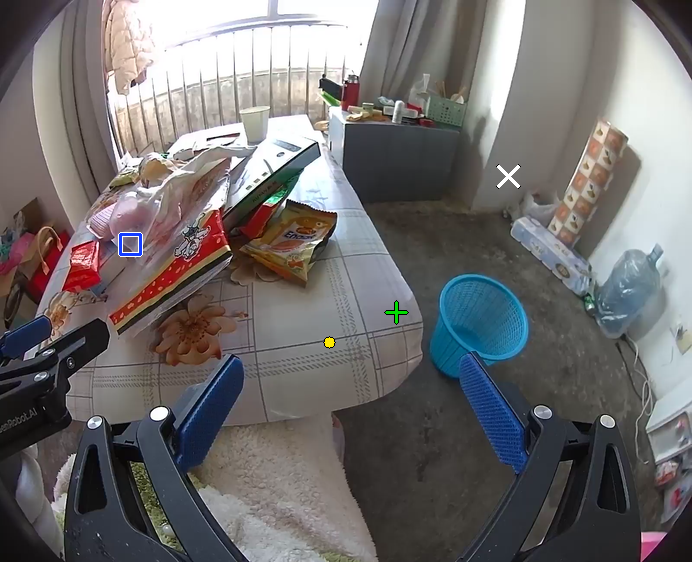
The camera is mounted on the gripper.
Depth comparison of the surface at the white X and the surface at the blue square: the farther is the surface at the white X.
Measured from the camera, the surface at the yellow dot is 23 centimeters away.
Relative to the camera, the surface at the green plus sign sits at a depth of 25 centimeters.
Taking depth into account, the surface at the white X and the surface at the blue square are 151 centimeters apart.
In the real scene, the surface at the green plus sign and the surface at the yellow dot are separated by 7 centimeters, point to point.
